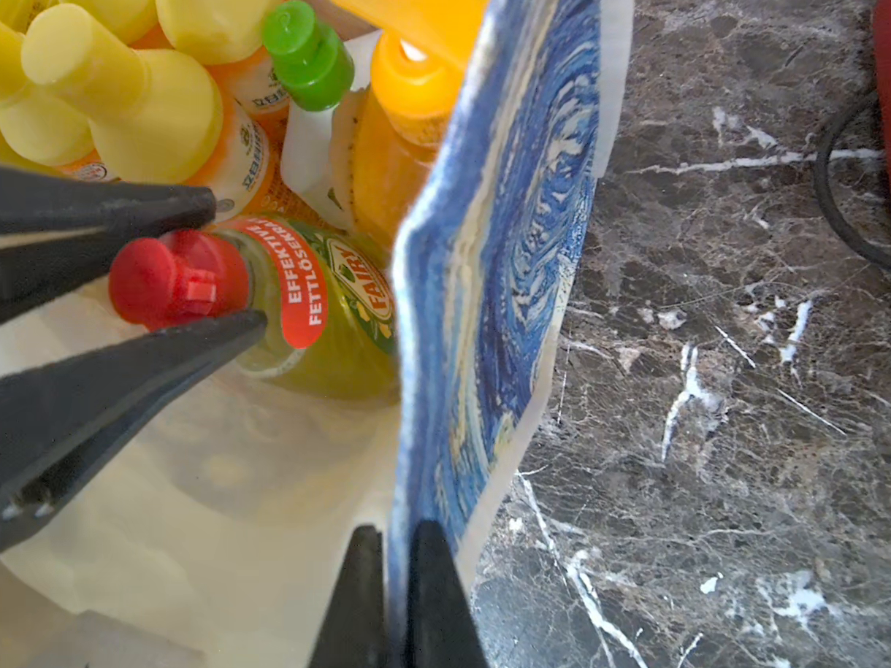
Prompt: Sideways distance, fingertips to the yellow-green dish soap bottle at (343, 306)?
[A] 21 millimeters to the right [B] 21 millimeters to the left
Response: [B] 21 millimeters to the left

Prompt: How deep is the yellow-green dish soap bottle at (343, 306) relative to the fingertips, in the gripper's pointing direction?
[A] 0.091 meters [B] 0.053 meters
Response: [A] 0.091 meters

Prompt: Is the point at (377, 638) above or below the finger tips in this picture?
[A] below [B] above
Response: [A] below

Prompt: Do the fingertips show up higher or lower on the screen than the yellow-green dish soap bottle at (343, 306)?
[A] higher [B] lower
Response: [B] lower

